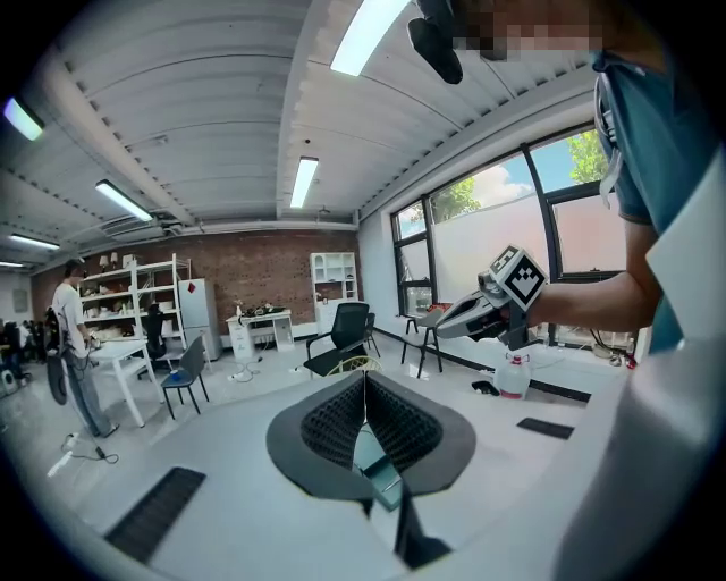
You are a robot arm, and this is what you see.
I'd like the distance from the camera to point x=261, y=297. 11.9 feet
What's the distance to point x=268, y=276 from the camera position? 12.1 feet
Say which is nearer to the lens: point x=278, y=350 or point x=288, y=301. Point x=278, y=350
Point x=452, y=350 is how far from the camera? 7.9 feet
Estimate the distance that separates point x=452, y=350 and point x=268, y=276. 13.2 feet
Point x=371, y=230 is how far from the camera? 13.3 feet
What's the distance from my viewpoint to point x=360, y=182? 9.5 feet
